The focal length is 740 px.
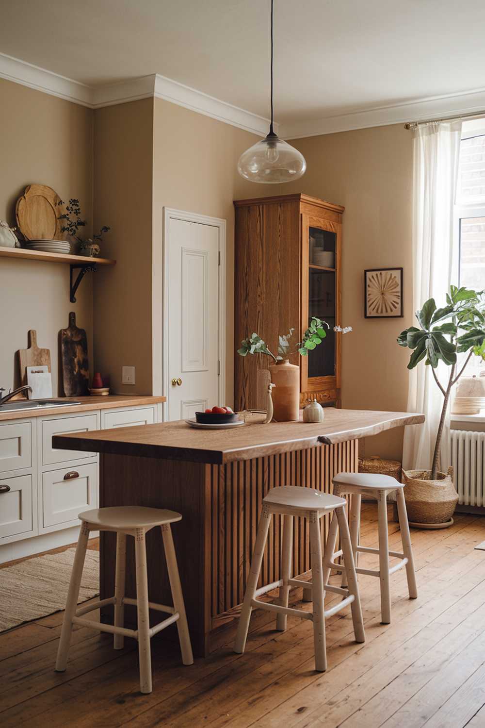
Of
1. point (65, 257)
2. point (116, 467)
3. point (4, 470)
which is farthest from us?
point (65, 257)

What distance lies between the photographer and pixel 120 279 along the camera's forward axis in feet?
16.5

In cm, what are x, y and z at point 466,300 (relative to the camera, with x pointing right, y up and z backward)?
(147, 42, -488)

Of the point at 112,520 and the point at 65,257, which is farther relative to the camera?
the point at 65,257

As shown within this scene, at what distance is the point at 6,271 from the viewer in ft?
14.9

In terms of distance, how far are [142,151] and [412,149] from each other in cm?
196

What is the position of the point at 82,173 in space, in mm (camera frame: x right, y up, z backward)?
(-1092, 1300, -5066)

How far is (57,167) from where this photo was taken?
4.87m

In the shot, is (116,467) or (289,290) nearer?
(116,467)

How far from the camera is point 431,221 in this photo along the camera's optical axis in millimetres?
5242

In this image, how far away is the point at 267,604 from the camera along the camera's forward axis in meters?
2.80

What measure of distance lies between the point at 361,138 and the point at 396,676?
413cm

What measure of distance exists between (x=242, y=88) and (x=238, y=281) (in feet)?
4.51

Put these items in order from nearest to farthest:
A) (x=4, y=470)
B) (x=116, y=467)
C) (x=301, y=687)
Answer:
(x=301, y=687)
(x=116, y=467)
(x=4, y=470)

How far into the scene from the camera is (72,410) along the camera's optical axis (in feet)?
14.0

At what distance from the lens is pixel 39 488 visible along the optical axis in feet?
13.6

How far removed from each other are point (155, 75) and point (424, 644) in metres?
3.70

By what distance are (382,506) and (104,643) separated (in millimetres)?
1276

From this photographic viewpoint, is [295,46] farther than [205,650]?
Yes

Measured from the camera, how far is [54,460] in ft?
13.9

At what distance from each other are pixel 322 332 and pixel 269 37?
1803 mm

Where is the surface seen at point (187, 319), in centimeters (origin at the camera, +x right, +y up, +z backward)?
(-38, 31, -517)

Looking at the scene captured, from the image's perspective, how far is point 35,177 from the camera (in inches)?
186
